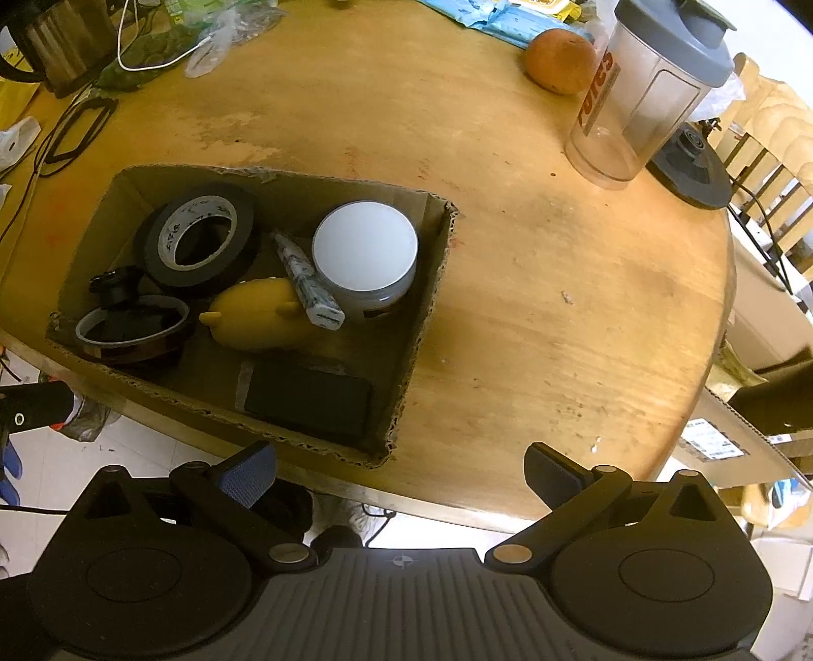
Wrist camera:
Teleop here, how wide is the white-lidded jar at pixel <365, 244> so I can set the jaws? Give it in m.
0.053 metres

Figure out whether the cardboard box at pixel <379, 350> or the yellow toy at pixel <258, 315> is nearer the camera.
The yellow toy

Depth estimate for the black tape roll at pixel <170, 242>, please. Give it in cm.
19.4 centimetres

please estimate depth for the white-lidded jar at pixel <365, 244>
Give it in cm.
18.6 centimetres

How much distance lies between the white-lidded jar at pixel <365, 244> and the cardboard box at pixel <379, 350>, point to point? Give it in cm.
7.3 centimetres

